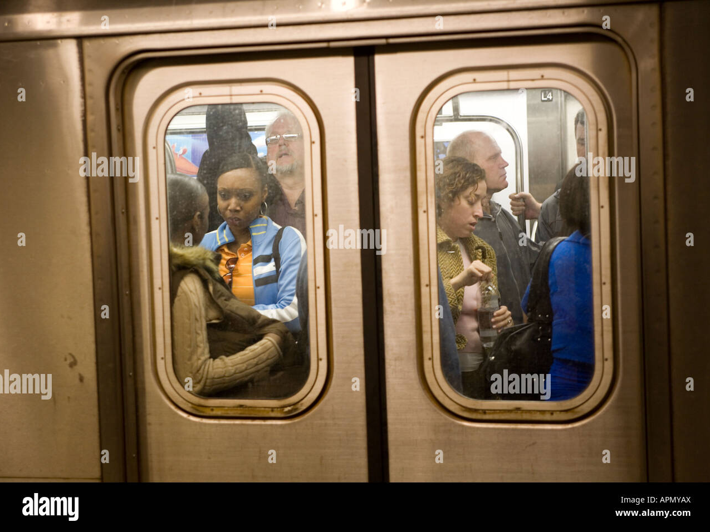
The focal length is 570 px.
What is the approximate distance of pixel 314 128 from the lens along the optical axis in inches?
91.0

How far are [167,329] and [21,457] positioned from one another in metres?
0.87

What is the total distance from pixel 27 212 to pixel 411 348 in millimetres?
1719

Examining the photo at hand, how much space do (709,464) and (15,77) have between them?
10.4 feet

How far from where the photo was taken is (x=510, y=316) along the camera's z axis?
2286 millimetres

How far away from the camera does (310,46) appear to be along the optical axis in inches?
89.0

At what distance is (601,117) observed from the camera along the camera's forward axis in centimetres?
217

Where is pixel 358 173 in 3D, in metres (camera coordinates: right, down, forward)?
(0.02, -0.38, 2.30)

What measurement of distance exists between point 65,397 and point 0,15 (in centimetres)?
163

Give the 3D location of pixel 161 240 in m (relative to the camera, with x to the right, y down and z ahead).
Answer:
(-0.82, -0.11, 2.41)

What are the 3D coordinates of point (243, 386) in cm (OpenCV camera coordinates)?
(-47, 51, 242)

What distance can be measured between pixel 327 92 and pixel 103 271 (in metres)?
1.19

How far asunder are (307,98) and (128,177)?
821mm

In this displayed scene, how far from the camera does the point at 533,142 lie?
7.25 ft

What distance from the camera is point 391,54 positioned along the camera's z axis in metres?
2.27

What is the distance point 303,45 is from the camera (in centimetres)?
226

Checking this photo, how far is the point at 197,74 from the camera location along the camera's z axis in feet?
7.77

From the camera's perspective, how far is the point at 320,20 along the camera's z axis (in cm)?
222
